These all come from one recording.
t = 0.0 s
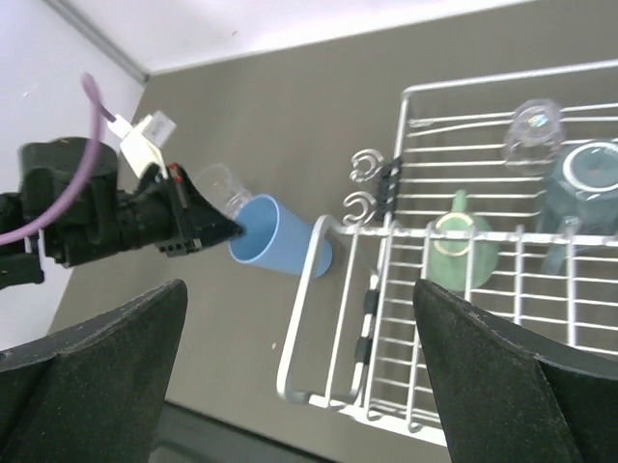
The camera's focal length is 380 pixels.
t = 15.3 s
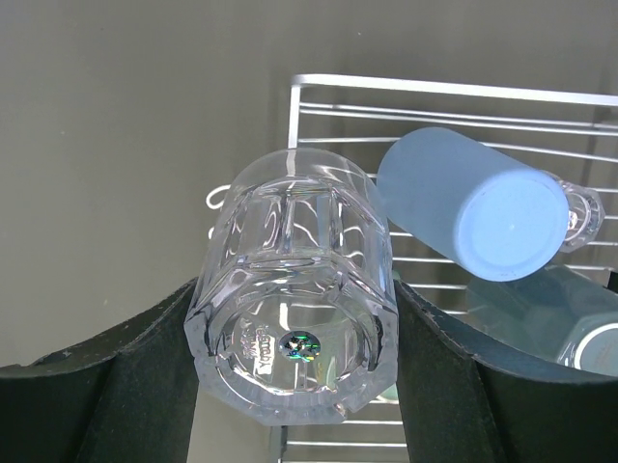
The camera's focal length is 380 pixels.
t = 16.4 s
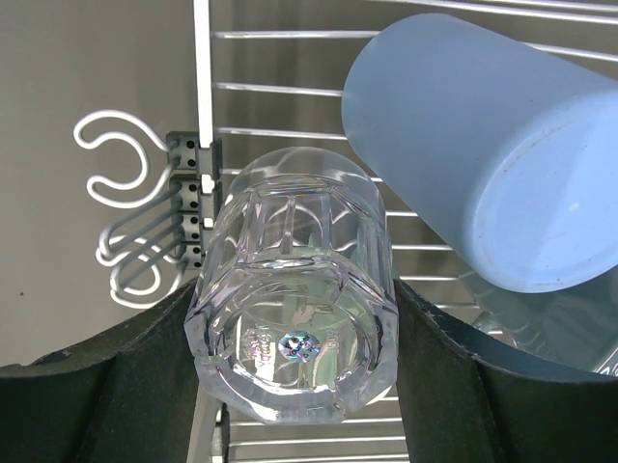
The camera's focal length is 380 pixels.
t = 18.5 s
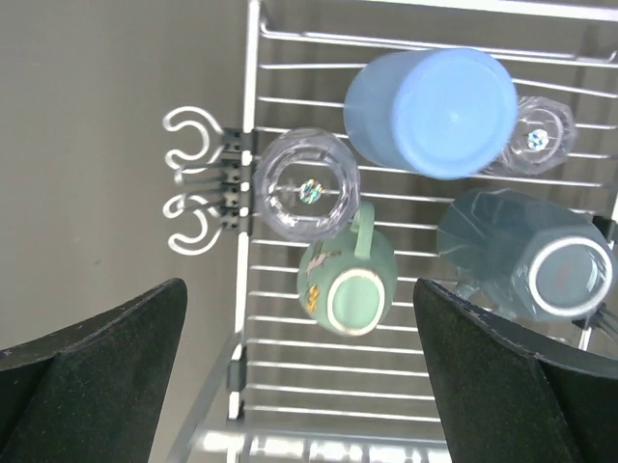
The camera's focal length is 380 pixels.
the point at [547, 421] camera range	68 mm.
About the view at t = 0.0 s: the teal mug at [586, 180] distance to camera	317 mm.
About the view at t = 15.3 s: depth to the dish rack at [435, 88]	250 mm.
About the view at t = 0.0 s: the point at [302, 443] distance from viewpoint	493 mm.
